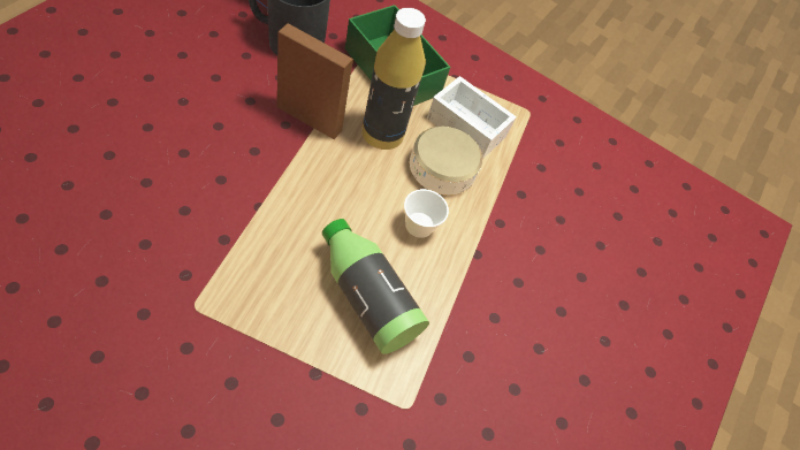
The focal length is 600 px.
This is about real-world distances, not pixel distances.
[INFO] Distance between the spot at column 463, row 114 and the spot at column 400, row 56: 7.3 inches
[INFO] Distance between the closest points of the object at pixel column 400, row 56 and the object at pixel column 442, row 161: 0.7 inches
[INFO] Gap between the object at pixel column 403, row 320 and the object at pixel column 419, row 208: 2.0 inches
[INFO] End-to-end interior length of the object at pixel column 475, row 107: 3.2 inches
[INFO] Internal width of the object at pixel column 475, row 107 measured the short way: 1.8 inches
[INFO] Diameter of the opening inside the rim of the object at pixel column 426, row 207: 1.9 inches
